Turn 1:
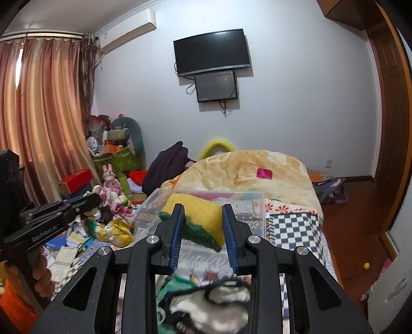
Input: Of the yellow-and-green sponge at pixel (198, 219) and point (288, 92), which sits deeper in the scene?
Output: Point (288, 92).
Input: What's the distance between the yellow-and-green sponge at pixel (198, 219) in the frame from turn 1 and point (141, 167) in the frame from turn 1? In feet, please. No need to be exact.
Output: Approximately 6 ft.
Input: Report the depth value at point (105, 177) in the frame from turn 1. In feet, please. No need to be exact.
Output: Approximately 3 ft.
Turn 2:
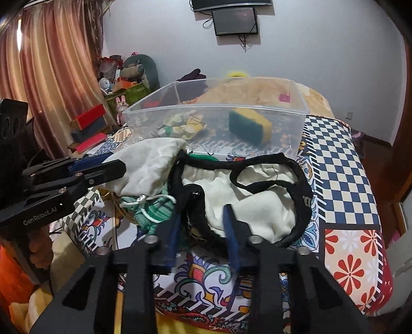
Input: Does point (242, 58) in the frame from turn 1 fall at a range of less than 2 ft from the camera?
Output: No.
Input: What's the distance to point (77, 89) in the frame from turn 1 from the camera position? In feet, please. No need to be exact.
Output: Approximately 5 ft.
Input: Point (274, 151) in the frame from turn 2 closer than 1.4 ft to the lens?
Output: Yes.
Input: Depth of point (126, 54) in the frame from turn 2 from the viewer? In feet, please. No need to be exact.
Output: Approximately 5 ft.
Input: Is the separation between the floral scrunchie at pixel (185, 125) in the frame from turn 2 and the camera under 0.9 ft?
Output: Yes.
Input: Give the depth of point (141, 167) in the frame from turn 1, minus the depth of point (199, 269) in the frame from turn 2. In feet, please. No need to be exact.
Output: 6 ft.
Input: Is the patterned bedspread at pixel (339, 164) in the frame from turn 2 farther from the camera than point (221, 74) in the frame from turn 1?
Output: No.
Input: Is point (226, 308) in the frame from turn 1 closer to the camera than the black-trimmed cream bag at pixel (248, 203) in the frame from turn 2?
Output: No.
